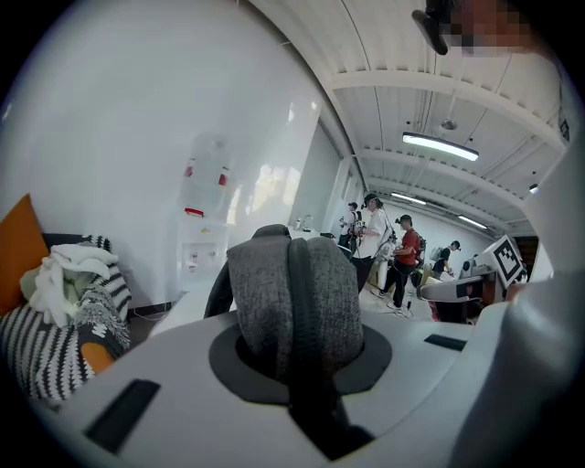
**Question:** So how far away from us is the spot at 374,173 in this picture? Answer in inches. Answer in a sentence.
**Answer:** Seen from the camera, the spot at 374,173 lies at a depth of 147 inches.

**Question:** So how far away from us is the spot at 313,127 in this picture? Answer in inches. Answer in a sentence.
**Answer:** Seen from the camera, the spot at 313,127 lies at a depth of 60 inches.

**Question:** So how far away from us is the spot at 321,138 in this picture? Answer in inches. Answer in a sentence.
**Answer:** Seen from the camera, the spot at 321,138 lies at a depth of 80 inches.

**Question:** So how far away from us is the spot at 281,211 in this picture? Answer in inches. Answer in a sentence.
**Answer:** Seen from the camera, the spot at 281,211 lies at a depth of 62 inches.

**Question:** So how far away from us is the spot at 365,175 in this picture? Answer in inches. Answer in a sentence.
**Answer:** Seen from the camera, the spot at 365,175 lies at a depth of 151 inches.

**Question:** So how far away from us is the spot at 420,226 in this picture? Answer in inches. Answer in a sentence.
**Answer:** Seen from the camera, the spot at 420,226 lies at a depth of 140 inches.

